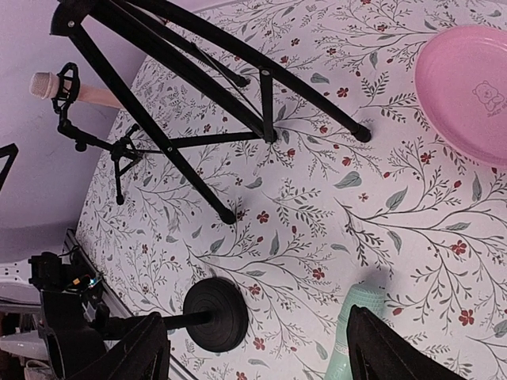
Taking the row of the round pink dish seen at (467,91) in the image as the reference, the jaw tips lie below it.
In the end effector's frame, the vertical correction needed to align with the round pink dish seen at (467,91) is 0.09 metres up.
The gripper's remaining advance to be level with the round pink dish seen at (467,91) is 0.20 metres.
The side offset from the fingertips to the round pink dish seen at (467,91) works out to 0.26 metres to the right.
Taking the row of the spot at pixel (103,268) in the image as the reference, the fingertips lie below it.
